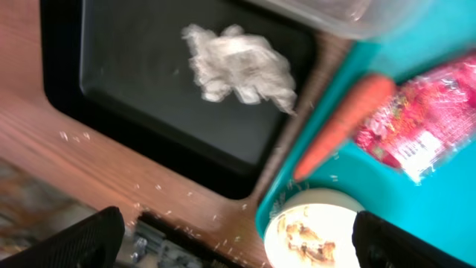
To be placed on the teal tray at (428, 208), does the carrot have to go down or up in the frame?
down
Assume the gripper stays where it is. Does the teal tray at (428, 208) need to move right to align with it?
no
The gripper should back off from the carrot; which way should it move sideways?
left
